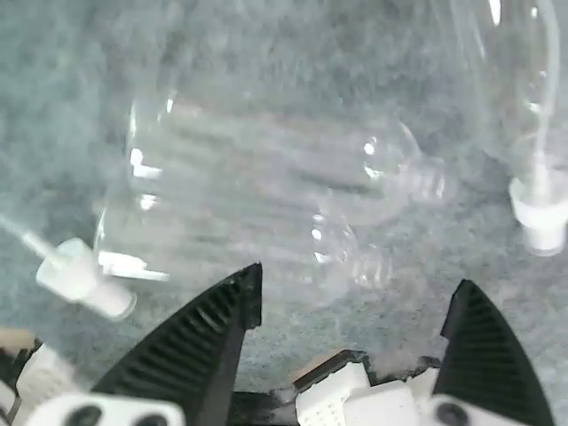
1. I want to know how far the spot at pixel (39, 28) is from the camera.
Around 121 millimetres
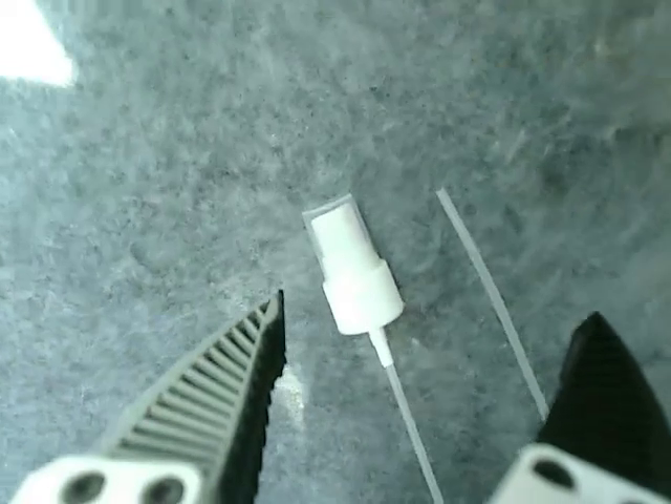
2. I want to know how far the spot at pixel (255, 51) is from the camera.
Around 145 millimetres
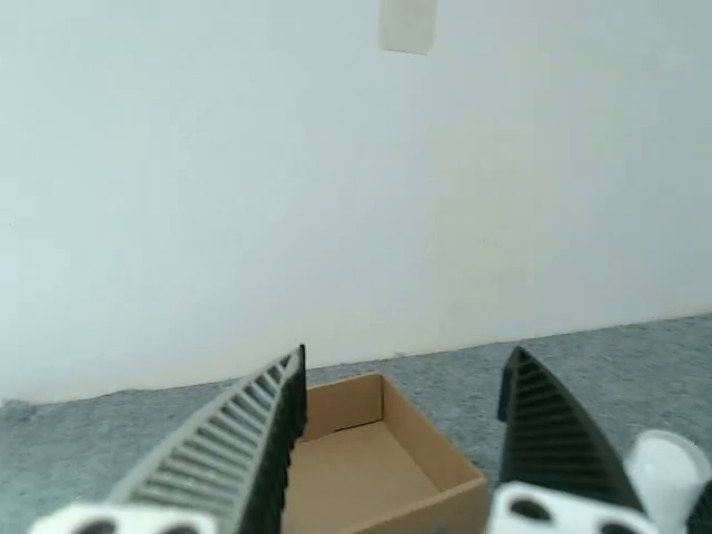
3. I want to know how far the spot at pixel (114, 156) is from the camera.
Around 528 millimetres
